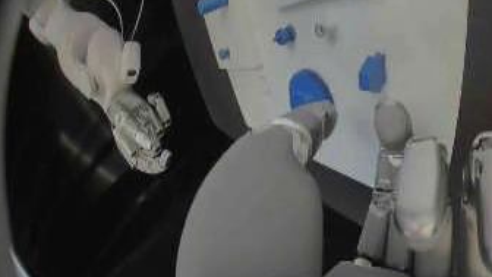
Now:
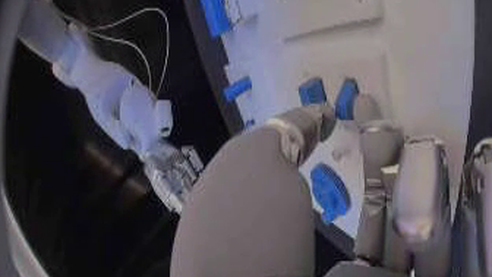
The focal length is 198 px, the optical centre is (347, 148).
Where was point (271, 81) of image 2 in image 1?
out of view
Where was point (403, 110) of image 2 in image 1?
out of view
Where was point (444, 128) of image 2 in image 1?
out of view
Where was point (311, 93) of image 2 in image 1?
out of view
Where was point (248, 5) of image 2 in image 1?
out of view
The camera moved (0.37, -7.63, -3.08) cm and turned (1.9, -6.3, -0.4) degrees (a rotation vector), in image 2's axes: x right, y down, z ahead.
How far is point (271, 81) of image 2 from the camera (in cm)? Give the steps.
Same point in image 1: out of view, so can't triangulate
Depth ≈ 22.2 cm
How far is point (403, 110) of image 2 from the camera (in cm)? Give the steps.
Same point in image 1: out of view, so can't triangulate
Depth ≈ 12.6 cm
